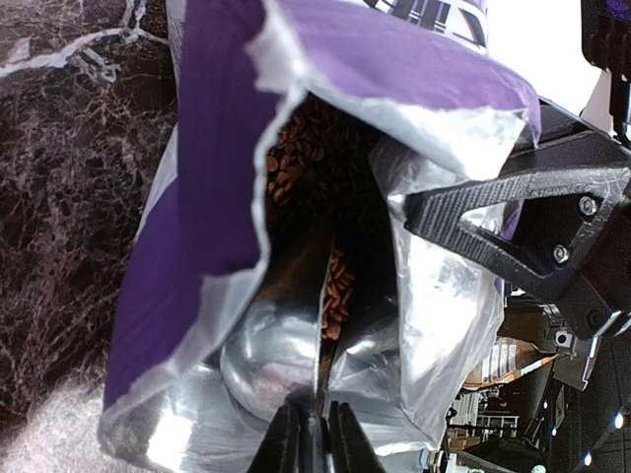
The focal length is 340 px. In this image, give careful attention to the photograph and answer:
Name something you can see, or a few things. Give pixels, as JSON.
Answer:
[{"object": "open bag", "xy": [217, 148]}]

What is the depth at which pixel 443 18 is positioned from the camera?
80 mm

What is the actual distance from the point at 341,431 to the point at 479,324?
0.264 ft

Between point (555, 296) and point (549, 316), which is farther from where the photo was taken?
point (549, 316)

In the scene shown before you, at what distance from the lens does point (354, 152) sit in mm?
170

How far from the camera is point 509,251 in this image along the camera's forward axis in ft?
0.333

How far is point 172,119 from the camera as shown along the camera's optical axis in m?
0.149

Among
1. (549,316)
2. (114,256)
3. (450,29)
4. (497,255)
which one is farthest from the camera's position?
(549,316)

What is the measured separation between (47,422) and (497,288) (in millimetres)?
182

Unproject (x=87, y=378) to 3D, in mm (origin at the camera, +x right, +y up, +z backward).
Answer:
(-85, -55, -104)

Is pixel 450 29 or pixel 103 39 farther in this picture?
pixel 103 39

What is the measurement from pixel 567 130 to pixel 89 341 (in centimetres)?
19.1

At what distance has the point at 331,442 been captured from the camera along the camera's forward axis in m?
0.077

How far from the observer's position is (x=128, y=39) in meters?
0.124

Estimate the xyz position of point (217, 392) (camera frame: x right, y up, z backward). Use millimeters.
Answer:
(-34, -58, -115)

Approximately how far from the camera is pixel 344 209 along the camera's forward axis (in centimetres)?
17.3

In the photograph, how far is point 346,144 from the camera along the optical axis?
16.9 centimetres

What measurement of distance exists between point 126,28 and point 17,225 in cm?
10.2
